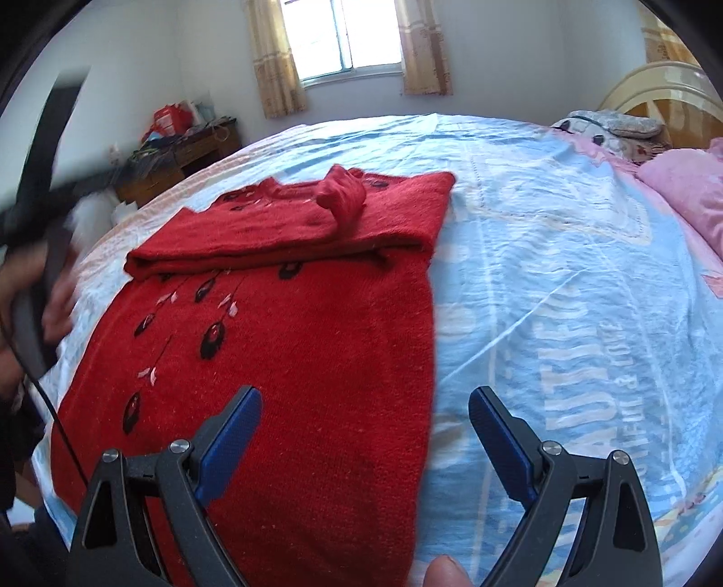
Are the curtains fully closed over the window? No, they are drawn apart and daylight comes through.
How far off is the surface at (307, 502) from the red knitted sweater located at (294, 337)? About 9.1 cm
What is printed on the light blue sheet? Pale white lettering and lines
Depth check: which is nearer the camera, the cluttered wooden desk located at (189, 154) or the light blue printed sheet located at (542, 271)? The light blue printed sheet
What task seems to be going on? Someone seems to be folding a red knitted garment on a bed using hand-held grippers.
